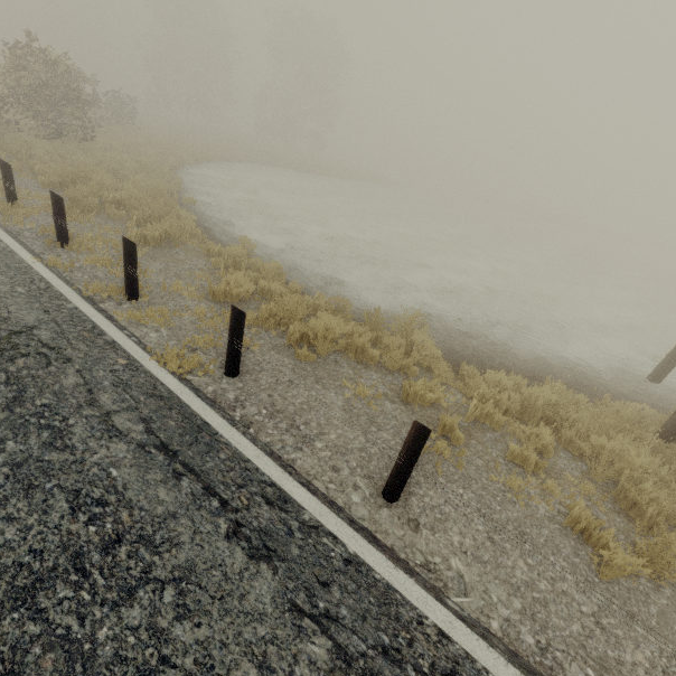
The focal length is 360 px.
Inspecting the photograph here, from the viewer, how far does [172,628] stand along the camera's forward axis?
222cm

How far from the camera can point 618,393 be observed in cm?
779

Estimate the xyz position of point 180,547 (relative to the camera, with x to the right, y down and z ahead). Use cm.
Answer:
(-117, 156, 265)

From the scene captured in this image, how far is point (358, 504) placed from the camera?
3559mm

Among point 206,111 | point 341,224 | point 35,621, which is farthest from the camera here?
point 206,111

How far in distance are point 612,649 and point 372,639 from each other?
7.08 ft

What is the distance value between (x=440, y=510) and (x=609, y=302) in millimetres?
17402

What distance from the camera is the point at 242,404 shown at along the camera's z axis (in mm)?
4396

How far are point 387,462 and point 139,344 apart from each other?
358 cm

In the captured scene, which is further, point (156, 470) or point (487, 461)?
point (487, 461)

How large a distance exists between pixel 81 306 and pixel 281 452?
12.4 ft

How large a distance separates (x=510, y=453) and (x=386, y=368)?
219cm

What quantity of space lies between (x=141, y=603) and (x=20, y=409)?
7.46 ft

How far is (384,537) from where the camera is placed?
3296 mm

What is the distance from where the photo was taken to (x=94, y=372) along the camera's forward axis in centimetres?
405

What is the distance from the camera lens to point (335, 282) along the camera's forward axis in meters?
9.76

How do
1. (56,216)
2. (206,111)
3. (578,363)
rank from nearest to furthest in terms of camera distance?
(56,216) → (578,363) → (206,111)

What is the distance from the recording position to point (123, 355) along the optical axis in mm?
4453

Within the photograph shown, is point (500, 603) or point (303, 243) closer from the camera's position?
point (500, 603)

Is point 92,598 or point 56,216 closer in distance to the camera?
point 92,598

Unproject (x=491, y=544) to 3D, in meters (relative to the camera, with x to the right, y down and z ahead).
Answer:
(1.53, 2.05, 3.55)

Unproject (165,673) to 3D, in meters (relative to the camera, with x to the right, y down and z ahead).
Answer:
(-0.99, 1.92, 2.04)
